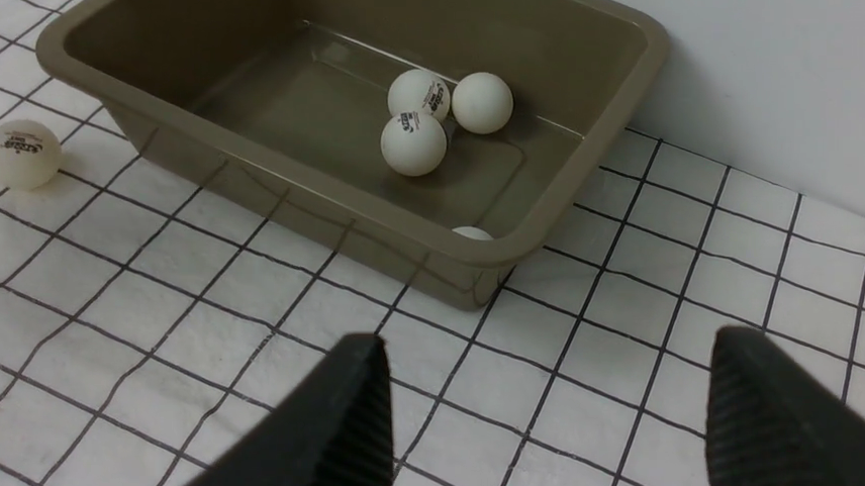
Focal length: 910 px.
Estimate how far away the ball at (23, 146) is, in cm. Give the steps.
True size ≈ 3.9 cm
Edges: (23, 120), (23, 189)
Size in pixels = 189 - 120 = 69 px
Distance = focal length × true size / size in pixels = 910 × 3.9 / 69 = 51.4 cm
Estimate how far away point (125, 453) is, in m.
0.425
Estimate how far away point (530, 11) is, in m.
0.578
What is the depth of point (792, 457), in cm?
8.8
